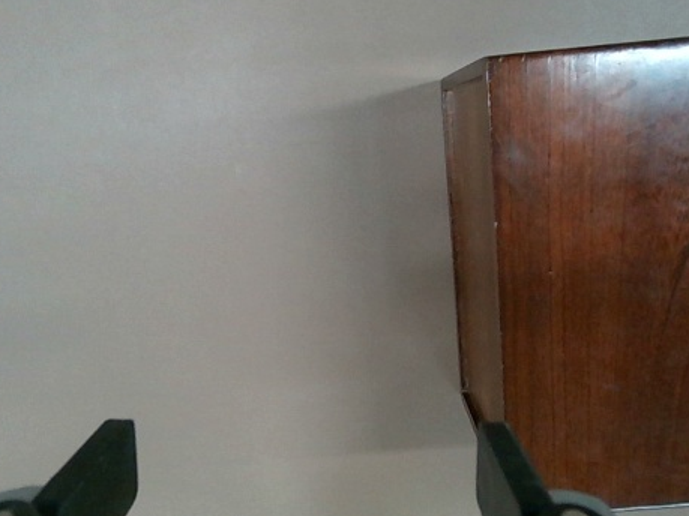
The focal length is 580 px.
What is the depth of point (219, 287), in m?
0.63
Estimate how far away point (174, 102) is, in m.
0.60
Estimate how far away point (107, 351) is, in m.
0.65
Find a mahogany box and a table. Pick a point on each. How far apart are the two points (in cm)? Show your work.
Mahogany box: pixel (640, 257), depth ≈ 40.4 cm
Table: pixel (159, 168), depth ≈ 61.2 cm
Difference across the image ≈ 40.9 cm
Depth difference = 61.2 − 40.4 = 20.8 cm
Straight-line distance = √(difference across the image² + depth difference²) = √(40.9² + 20.8²) = 45.9 cm
